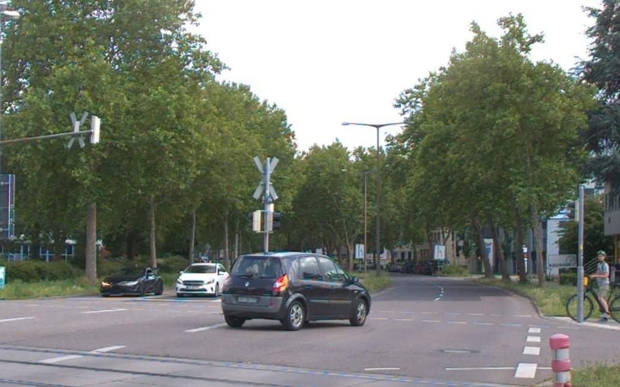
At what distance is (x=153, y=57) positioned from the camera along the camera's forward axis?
52.6 meters

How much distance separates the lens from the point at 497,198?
68549mm

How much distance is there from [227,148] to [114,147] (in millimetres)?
15760

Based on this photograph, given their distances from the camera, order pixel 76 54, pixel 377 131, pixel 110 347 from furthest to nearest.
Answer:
pixel 377 131, pixel 76 54, pixel 110 347

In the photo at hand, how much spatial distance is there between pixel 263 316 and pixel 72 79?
90.8 ft

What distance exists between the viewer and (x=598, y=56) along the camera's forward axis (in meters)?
52.7

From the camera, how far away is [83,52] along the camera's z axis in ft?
165

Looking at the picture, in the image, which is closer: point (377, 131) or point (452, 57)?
point (452, 57)

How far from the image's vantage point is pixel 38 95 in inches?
1883

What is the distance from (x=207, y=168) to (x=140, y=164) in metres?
13.0

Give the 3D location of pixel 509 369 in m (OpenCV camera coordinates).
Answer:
(2.79, 2.35, 13.74)

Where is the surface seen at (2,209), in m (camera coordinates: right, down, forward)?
(-13.11, 0.64, 41.60)

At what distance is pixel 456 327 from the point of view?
894 inches

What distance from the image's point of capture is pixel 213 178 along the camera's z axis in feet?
204

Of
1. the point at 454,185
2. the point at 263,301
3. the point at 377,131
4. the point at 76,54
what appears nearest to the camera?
the point at 263,301

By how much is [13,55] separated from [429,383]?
143ft

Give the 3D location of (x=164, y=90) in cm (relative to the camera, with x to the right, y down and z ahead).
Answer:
(-759, -508, 5147)

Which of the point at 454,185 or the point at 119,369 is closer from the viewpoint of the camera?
the point at 119,369

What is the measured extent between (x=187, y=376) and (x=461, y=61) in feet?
127

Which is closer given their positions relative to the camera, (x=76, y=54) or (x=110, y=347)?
(x=110, y=347)

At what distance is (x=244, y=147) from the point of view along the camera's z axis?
212ft

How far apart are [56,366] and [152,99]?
33.2 m

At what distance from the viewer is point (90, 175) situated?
152 ft
